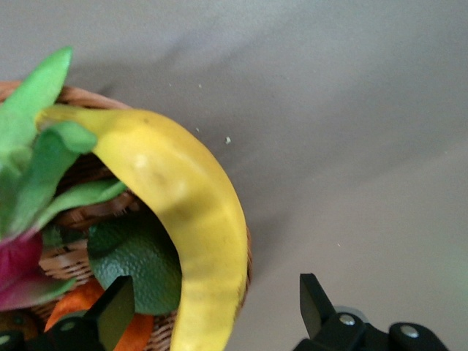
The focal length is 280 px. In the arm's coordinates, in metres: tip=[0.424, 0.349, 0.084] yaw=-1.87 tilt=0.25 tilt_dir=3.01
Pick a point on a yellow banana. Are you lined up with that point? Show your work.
Yellow banana: pixel (192, 219)
Spot straight below the gripper: (217, 279)
Offset right in the image ≈ -0.008 m
Offset up in the image ≈ 0.054 m
Image right, in the arm's axes = (cos(yaw), sin(yaw)) = (cos(-1.87), sin(-1.87)) = (-0.295, -0.956)
Image up, in the arm's axes = (-sin(yaw), cos(yaw)) = (0.956, -0.295)
Move = offset right × image right + offset up × image up = -0.008 × (-0.295, -0.956) + 0.054 × (0.956, -0.295) = (0.054, -0.008) m
Goal = tip + move = (0.424, 0.349) + (0.054, -0.008) = (0.478, 0.341) m
Distance to move = √(0.054² + (-0.008)²) = 0.055 m
Lined up (within 0.02 m)? 0.055 ≥ 0.02, so no
